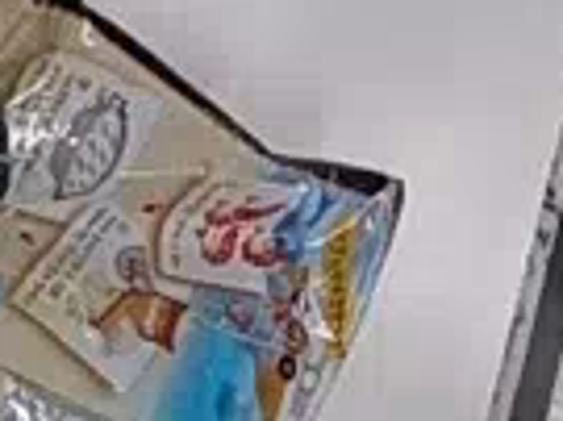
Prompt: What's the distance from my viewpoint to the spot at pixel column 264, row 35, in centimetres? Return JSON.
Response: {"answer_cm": 30.6}

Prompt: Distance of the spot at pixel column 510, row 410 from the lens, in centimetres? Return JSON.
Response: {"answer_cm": 267.9}

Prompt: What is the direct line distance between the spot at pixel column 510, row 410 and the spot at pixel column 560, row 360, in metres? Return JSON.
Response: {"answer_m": 0.389}

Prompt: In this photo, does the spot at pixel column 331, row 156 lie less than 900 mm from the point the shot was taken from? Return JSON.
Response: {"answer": true}

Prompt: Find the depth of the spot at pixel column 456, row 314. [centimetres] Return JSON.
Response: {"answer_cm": 46.2}

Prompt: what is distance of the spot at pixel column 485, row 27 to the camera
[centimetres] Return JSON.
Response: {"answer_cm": 44.4}

